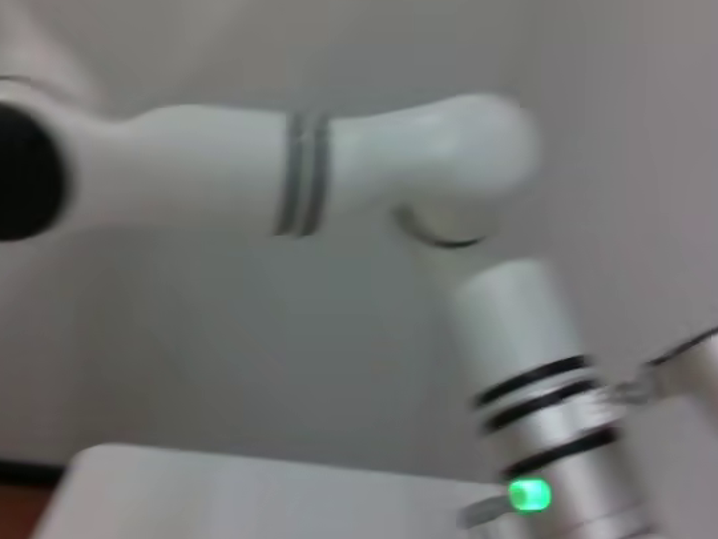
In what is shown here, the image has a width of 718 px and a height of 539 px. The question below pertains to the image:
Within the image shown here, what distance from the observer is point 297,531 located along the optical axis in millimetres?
689

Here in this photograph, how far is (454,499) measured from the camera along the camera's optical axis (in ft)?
2.553

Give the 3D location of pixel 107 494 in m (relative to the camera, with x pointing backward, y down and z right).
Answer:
(-0.694, 0.191, -0.214)

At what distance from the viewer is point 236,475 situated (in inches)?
29.57

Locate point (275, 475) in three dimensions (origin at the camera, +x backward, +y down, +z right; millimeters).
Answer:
(-762, 195, -78)

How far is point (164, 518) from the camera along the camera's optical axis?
26.61 inches

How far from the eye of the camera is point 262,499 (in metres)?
0.724

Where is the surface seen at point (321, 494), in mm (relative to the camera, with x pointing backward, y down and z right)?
(-747, 209, -35)

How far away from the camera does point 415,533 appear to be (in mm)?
716

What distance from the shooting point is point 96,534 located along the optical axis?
2.109ft

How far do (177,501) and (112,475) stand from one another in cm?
6.6

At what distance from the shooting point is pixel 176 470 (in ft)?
2.440

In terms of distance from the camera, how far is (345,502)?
29.21 inches
